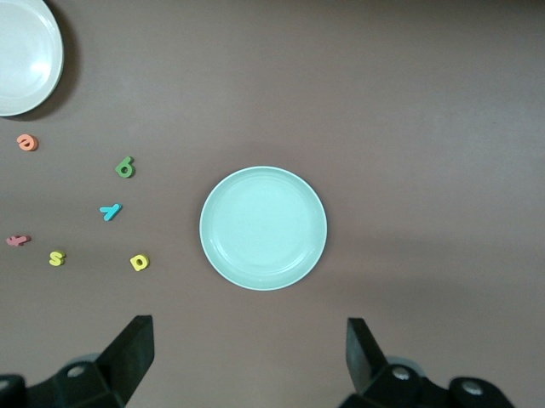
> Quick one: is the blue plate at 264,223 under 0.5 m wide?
yep
